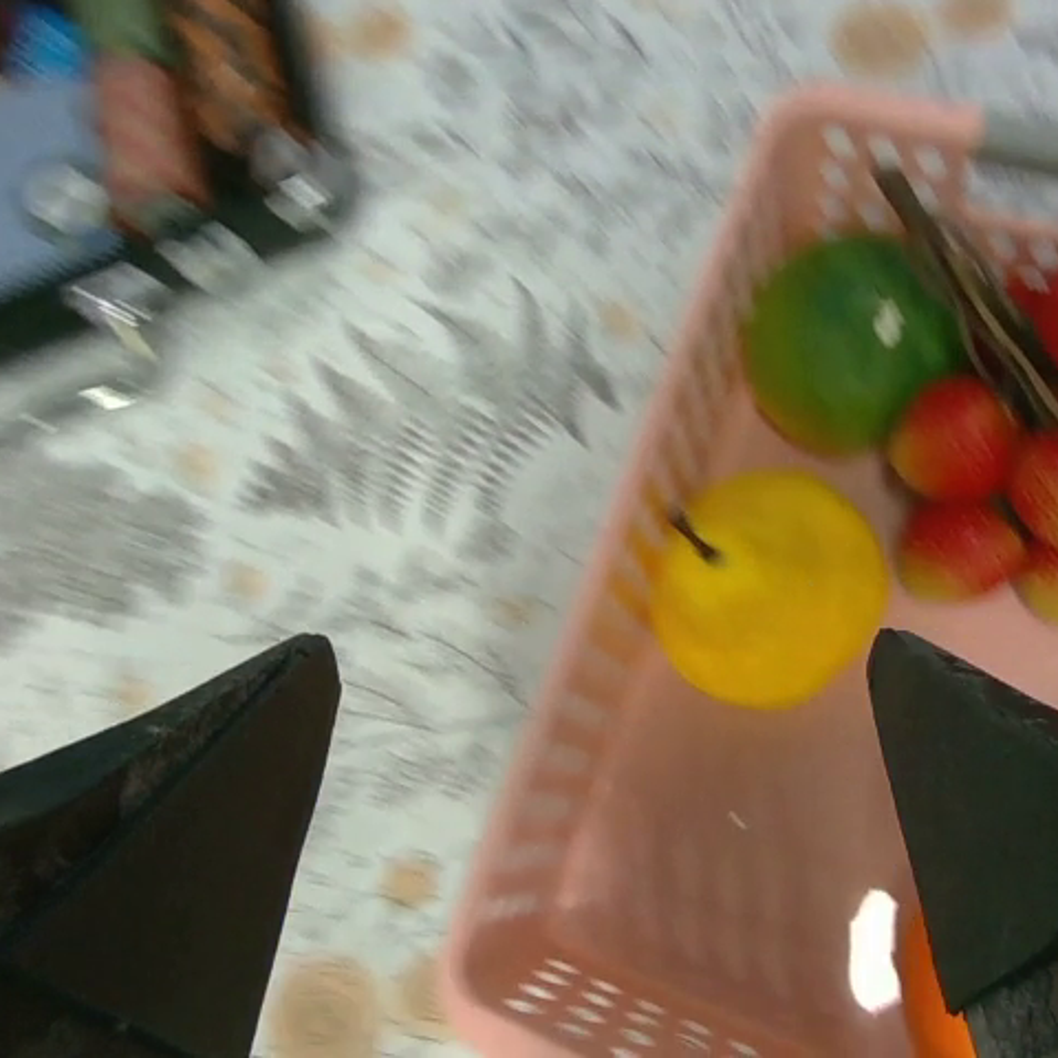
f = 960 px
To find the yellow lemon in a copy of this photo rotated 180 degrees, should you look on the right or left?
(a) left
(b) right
(a)
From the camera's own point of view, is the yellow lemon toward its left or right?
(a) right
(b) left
(a)
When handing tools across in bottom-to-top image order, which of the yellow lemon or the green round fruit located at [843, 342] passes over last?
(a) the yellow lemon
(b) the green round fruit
(b)
